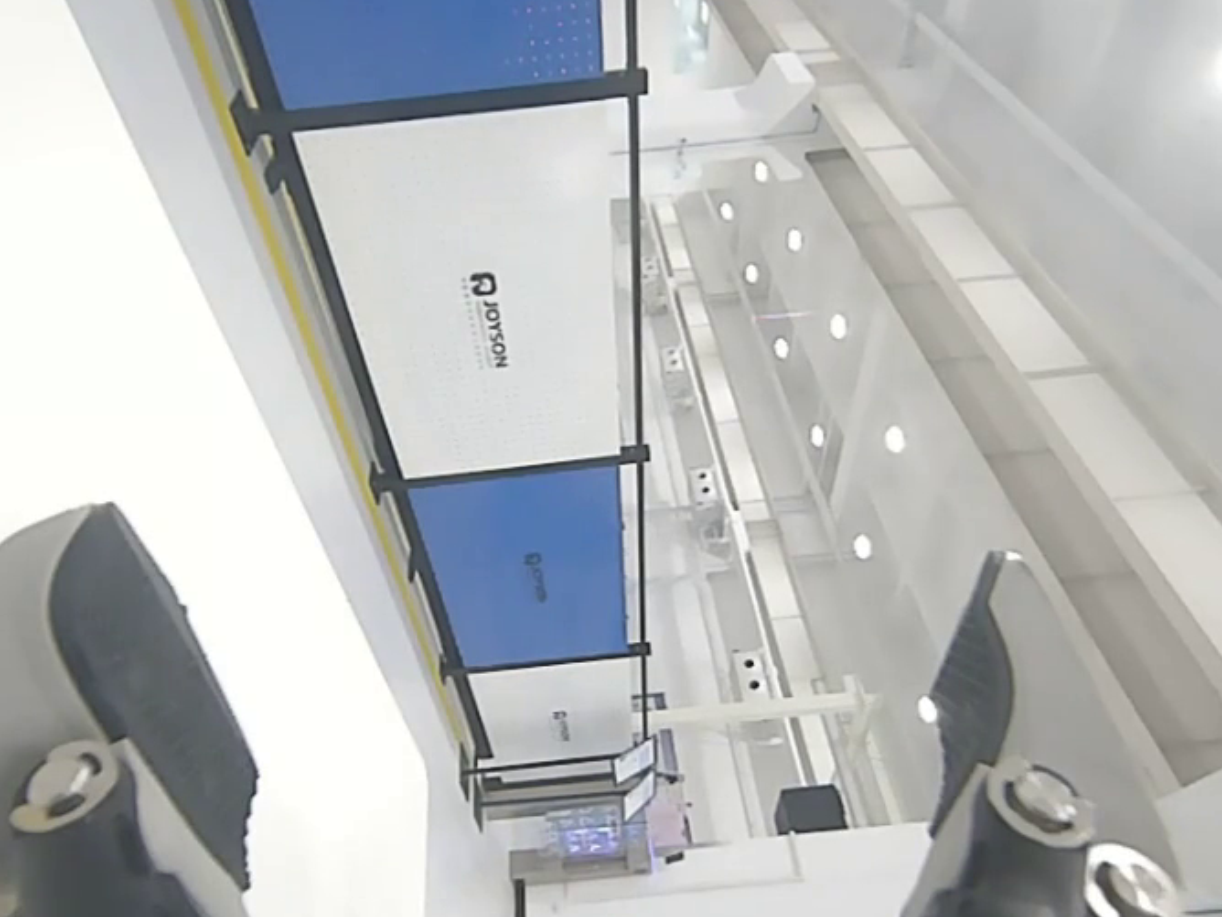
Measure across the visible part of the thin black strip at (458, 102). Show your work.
Actual size ≈ 102.0 cm
Endpoints: (258, 125), (647, 81)
Size in the image = √((647 - 258)² + (125 - 81)²) = 391 px
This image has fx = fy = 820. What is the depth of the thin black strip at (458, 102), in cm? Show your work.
Depth = focal length · actual size / size in the image = 820 · 102.0 / 391 = 213.9 cm
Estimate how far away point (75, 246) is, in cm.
36.8
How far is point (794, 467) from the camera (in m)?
5.971
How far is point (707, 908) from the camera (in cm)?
398.9
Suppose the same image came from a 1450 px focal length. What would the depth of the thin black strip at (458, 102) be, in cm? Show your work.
Depth = focal length · actual size / size in the image = 1450 · 102.0 / 391 = 378.3 cm
